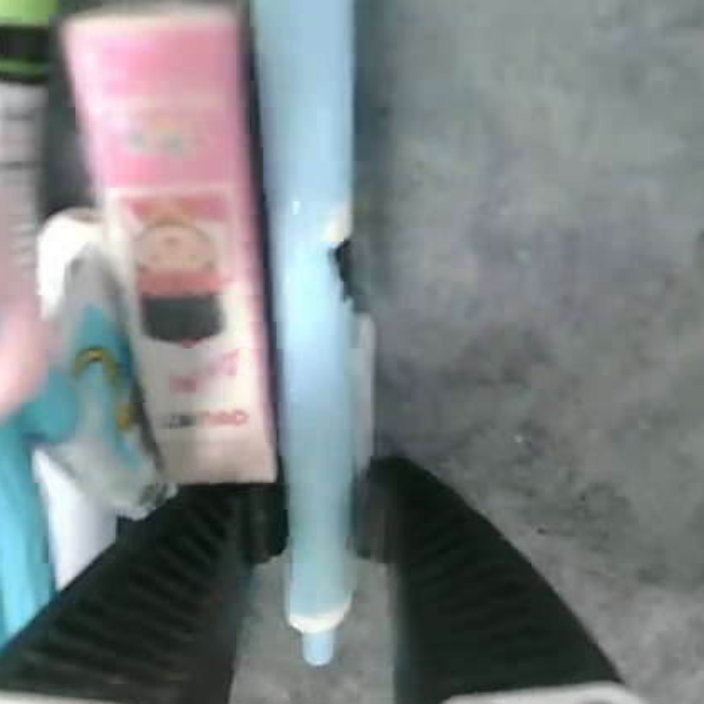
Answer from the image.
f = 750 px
With the gripper opened to 30 millimetres, will the pink eraser seen at (155, 71) fit between the fingers? Return JSON.
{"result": true}

How far is the pink eraser seen at (155, 71) from me, looking through this camera in millimetres? Return JSON.
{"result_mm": 78}

how big is the pink eraser seen at (155, 71) lengthwise
Answer in millimetres. Return JSON.
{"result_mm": 61}

